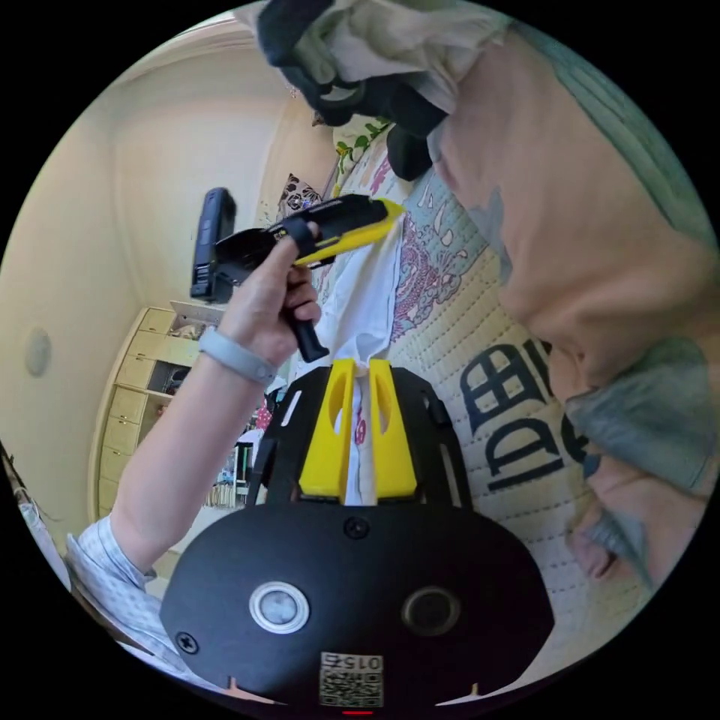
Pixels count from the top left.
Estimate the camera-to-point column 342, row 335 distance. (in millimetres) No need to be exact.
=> about 273 millimeters
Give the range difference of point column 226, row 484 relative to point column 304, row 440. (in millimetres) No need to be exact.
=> about 1760 millimeters
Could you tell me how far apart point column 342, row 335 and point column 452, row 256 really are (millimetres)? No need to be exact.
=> about 178 millimeters
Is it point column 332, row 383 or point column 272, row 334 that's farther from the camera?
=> point column 272, row 334
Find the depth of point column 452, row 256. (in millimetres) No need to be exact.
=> about 118 millimeters
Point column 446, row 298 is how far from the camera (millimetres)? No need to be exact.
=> about 119 millimeters
